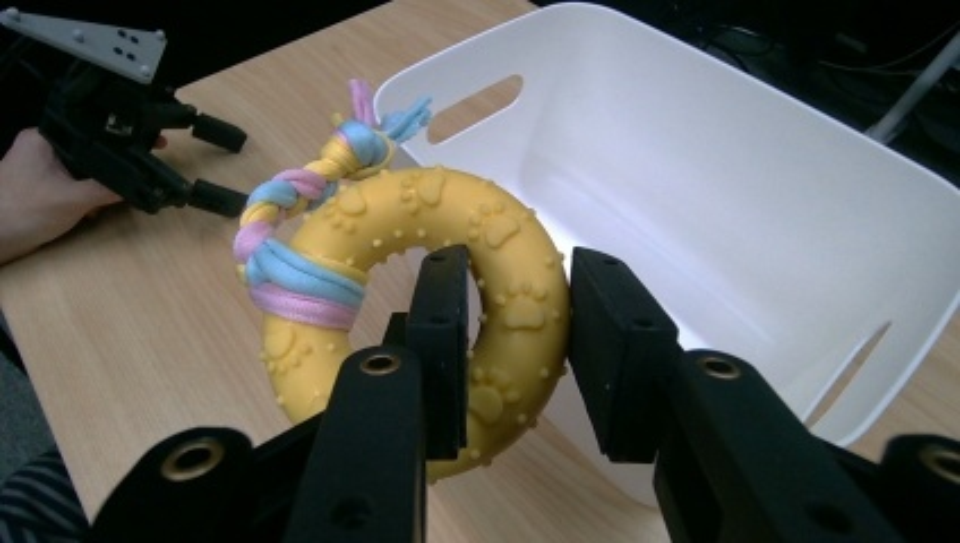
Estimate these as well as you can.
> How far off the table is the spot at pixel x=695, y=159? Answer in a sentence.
It's 8.6 centimetres up.
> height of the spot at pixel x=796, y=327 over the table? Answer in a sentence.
Its height is 2.9 centimetres.
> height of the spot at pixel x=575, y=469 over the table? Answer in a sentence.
It's 0.0 centimetres up.
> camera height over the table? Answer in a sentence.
It's 30.6 centimetres up.
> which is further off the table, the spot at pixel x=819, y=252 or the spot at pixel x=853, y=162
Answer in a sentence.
The spot at pixel x=853, y=162 is higher.
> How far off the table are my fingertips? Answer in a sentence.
I'd estimate 20.9 centimetres.
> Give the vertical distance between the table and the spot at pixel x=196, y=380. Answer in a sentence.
It's 0.0 centimetres up.
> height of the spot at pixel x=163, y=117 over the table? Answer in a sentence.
It's 5.5 centimetres up.
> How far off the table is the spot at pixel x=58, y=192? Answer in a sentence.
It's 4.9 centimetres up.
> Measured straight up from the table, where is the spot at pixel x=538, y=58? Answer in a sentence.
It's 11.6 centimetres up.
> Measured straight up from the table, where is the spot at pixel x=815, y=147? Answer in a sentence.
Its height is 13.1 centimetres.
